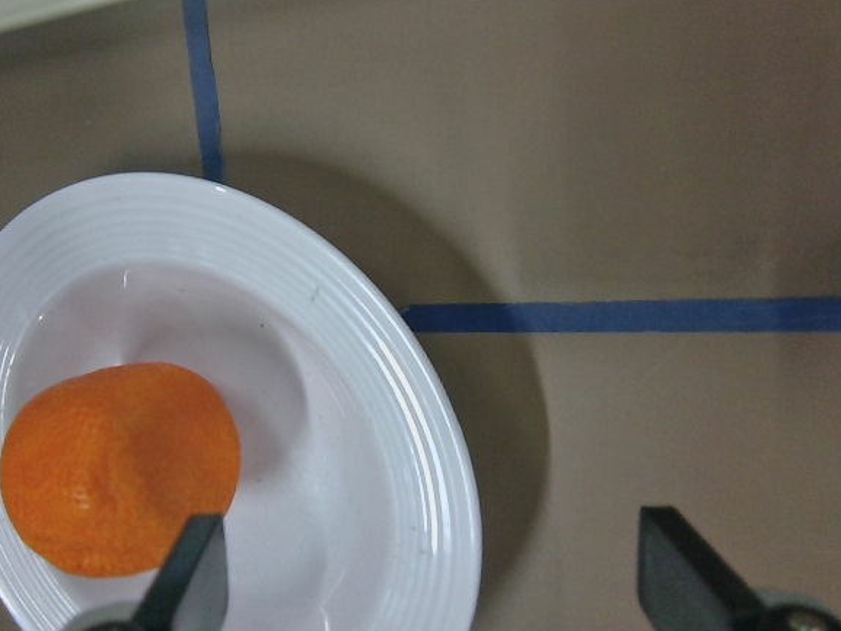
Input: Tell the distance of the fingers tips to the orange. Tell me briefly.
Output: 9.8 cm away.
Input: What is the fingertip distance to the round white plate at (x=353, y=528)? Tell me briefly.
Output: It's 8.7 cm.
